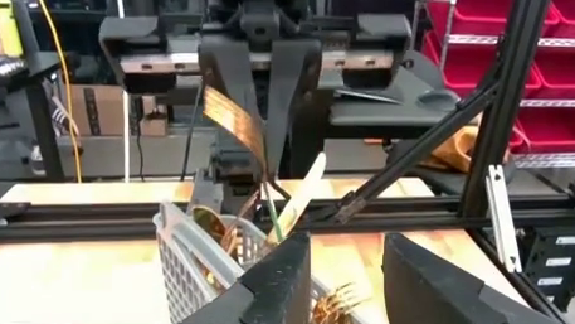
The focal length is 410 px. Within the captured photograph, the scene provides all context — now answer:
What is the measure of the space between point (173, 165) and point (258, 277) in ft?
9.004

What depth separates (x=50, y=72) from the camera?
191.8 centimetres

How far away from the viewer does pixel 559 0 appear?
2013 millimetres

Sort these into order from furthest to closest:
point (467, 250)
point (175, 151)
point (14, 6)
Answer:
point (175, 151), point (14, 6), point (467, 250)

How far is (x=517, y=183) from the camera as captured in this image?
2322 mm

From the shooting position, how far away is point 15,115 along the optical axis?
231.3 centimetres

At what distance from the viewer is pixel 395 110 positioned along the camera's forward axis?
0.989 m

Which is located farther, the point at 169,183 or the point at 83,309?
the point at 169,183

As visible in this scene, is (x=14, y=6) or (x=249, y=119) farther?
(x=14, y=6)

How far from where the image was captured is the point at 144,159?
2782 millimetres

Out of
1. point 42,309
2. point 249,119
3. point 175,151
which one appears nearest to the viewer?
point 249,119

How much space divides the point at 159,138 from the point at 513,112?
2904 millimetres

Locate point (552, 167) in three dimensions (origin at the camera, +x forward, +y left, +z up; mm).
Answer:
(2195, -1464, -27)

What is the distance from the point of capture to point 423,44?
2338 mm

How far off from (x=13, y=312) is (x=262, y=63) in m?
0.423

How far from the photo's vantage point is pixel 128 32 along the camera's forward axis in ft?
0.786

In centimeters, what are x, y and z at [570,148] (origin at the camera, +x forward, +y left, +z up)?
(212.6, -151.2, 7.4)

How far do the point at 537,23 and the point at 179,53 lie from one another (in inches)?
18.52

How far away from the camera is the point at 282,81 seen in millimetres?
237

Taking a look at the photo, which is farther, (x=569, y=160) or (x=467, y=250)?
(x=569, y=160)

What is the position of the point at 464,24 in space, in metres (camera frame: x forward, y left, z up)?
(2.043, -0.891, 0.687)

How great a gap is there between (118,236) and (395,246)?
0.568m

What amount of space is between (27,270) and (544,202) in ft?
2.617
